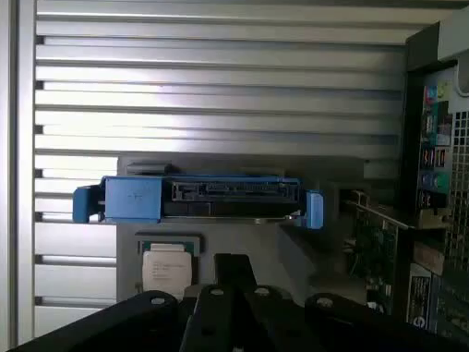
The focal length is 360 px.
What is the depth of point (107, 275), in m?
0.332
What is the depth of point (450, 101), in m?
0.262
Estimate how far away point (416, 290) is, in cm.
30.3
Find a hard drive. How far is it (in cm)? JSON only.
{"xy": [197, 200], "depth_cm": 17.2}
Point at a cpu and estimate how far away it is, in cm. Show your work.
Location: (167, 266)
Endpoints: (142, 271), (192, 271)
Apparent span = 192 - 142 = 50 px
True span ≈ 4.3 cm
Distance from the camera = focal length × true span / apparent span = 360 × 4.3 / 50 = 31.0 cm
